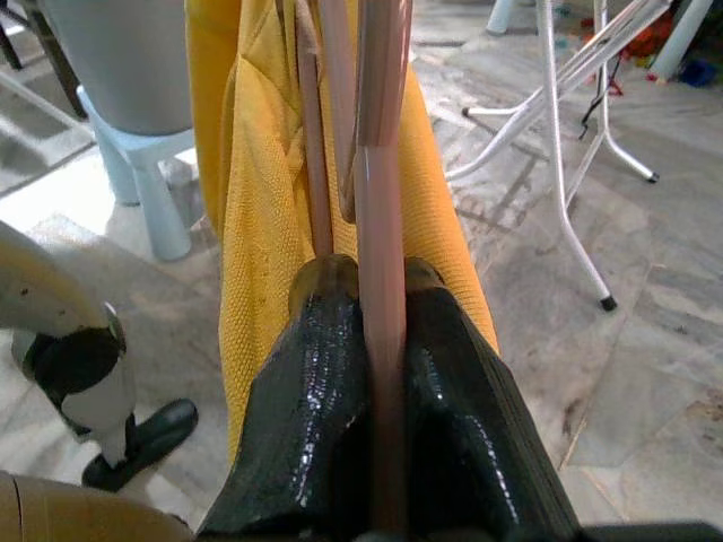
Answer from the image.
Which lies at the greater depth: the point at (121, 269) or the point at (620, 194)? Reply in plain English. The point at (620, 194), it's more distant.
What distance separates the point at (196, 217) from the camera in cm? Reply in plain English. It's about 110.1cm away.
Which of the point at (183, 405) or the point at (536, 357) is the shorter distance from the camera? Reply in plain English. The point at (183, 405).
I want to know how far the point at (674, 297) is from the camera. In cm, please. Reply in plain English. Roughly 104.2cm from the viewpoint.
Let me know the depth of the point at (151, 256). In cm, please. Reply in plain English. 101.9cm or so.
